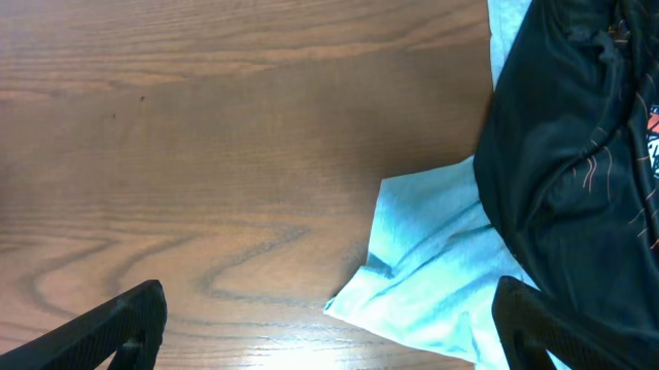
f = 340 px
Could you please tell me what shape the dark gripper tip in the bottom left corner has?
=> It is roughly wedge-shaped, with a rounded upper end.
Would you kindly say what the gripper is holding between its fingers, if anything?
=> Nothing
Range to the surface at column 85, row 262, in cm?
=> It's roughly 33.3 cm from the lens.
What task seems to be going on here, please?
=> Handling or sorting clothes
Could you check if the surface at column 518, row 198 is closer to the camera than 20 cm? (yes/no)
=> no
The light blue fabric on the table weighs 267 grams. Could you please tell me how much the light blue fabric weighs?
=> The light blue fabric weighs 267 grams.
